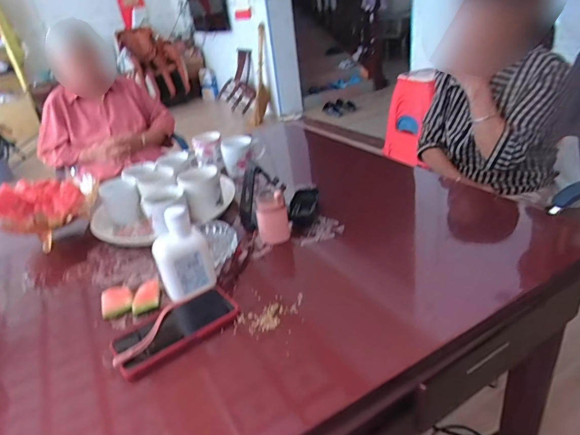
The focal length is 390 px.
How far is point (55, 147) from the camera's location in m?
1.493

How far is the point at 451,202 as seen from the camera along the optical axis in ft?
3.774

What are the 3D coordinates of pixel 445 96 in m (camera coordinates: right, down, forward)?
(0.443, -0.346, 1.137)

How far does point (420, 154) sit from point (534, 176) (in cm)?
30.2

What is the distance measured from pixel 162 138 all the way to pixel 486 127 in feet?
4.031

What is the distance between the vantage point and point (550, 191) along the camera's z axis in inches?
43.39

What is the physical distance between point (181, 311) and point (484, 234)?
1.047 metres

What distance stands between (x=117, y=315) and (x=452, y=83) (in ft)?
3.289

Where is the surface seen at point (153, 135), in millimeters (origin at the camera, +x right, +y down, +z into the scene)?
(-579, -347, 1620)

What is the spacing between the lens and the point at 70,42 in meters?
1.549

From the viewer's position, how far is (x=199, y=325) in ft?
1.919

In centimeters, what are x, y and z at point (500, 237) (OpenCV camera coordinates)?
(66.3, 6.2, 126.7)

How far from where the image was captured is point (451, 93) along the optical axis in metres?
1.121

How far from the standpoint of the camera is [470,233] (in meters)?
1.277

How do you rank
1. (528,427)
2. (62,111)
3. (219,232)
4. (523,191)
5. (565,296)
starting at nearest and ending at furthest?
(565,296) < (219,232) < (528,427) < (523,191) < (62,111)

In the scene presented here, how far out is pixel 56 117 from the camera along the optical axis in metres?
1.496

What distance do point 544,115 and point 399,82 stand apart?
4.336 feet

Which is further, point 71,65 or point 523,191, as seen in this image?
point 71,65

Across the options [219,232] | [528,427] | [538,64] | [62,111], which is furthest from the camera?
[62,111]

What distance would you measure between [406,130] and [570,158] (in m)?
1.022

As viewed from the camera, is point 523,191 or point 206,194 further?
point 523,191

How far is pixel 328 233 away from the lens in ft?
2.293

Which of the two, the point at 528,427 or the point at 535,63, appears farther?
the point at 535,63
